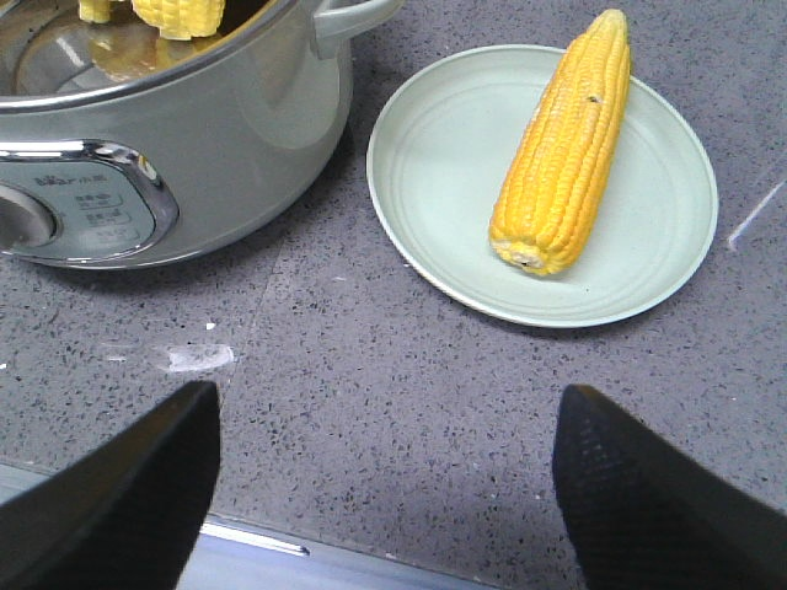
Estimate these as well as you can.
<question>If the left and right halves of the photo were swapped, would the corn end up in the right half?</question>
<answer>No</answer>
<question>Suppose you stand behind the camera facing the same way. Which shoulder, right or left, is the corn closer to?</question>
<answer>Right</answer>
